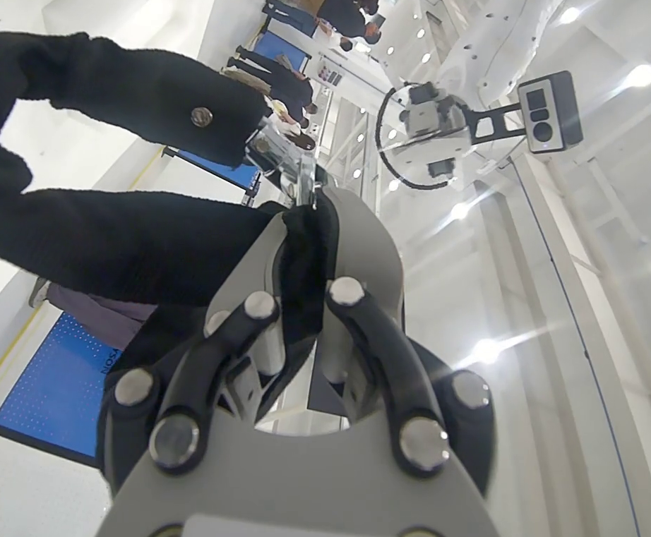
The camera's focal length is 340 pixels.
| proximity winner point (292, 279) vs point (367, 333) | Point (367, 333). |
| point (48, 489) range from camera | 223 cm. |
| lens-to-point (74, 406) distance | 241 cm. |
